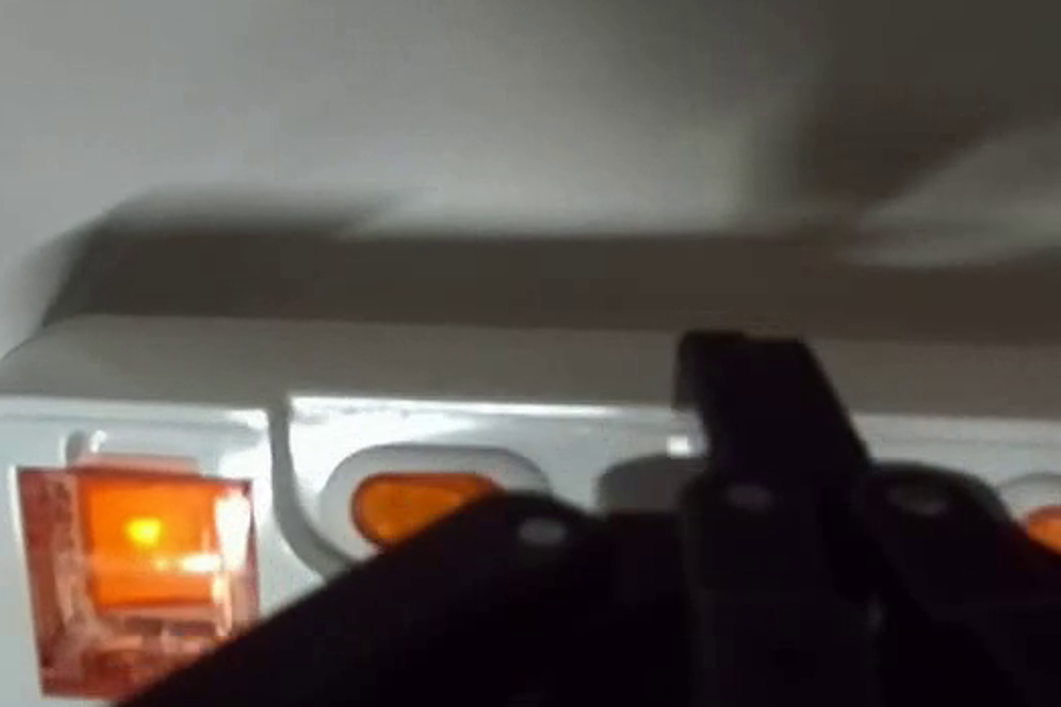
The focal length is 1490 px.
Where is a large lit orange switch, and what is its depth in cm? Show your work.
Position in the image: (139, 559)
Endpoints: (29, 585), (257, 564)
Size in pixels = √((257 - 29)² + (585 - 564)²) = 229 px
Actual size ≈ 3.3 cm
Distance from the camera = focal length × actual size / size in pixels = 1490 × 3.3 / 229 = 21.5 cm
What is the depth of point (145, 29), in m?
0.224
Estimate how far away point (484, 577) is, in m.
0.114
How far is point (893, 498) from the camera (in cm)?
12.8
